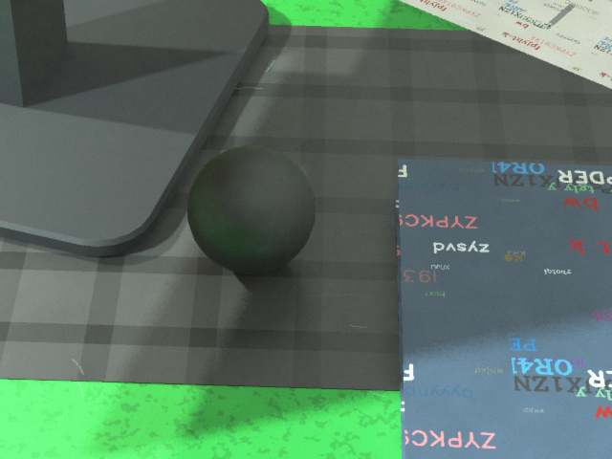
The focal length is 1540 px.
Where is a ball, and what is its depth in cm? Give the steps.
Location: (251, 209)
Edges: (187, 209), (315, 209)
Size in the image = 315 − 187 = 128 px
Actual size ≈ 5.5 cm
Depth = focal length × actual size ÷ size in the image = 1540 × 5.5 ÷ 128 = 66.2 cm
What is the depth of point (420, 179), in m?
0.714
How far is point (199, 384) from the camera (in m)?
0.642
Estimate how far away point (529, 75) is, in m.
0.811
